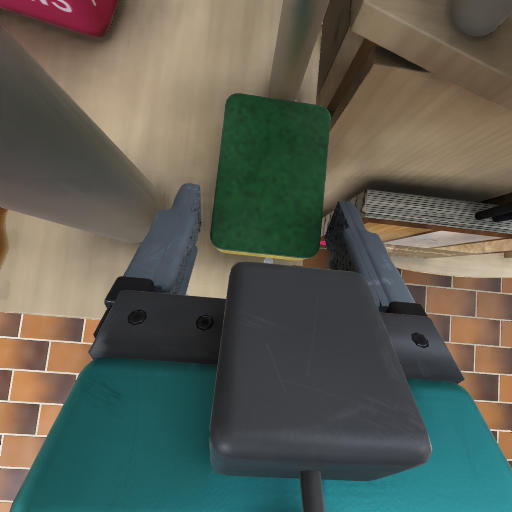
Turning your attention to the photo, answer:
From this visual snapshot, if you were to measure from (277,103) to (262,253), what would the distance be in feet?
0.299

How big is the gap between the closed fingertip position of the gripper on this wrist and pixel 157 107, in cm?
11.2

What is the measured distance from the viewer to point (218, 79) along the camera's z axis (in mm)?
185

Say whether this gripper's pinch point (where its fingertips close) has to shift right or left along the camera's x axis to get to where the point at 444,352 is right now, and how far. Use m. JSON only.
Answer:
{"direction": "right", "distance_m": 0.046}

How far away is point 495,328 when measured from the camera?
976 mm

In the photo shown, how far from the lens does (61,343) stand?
859mm

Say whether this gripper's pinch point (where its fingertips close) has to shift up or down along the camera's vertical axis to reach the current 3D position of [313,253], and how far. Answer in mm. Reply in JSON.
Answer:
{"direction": "down", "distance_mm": 25}

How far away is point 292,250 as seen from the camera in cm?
14.8

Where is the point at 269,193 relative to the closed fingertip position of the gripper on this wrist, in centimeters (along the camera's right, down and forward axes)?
(0.1, -1.0, -0.6)

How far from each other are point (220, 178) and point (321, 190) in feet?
0.197

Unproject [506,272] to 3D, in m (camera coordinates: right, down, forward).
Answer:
(0.860, 0.057, 0.877)

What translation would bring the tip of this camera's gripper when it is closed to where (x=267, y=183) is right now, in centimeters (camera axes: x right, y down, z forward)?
(0.0, -1.6, -0.6)

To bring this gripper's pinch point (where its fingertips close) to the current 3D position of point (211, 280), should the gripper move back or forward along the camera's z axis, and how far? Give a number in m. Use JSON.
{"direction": "forward", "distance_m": 0.019}

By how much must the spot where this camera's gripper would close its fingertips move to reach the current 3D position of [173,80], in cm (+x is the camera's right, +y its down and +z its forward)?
(-6.6, -9.9, 2.7)

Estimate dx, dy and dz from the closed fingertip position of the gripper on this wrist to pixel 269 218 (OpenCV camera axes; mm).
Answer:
(1, 5, -7)

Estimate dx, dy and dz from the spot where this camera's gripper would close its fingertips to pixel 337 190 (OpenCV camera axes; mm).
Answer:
(158, -106, 359)

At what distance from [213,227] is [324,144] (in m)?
0.084

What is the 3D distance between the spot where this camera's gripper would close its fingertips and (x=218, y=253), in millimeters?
46

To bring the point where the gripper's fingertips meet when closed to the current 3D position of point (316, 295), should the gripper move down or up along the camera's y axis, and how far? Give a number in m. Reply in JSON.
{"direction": "down", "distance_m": 0.034}

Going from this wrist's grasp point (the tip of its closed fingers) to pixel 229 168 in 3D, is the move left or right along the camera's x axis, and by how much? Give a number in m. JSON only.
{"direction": "left", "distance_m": 0.022}
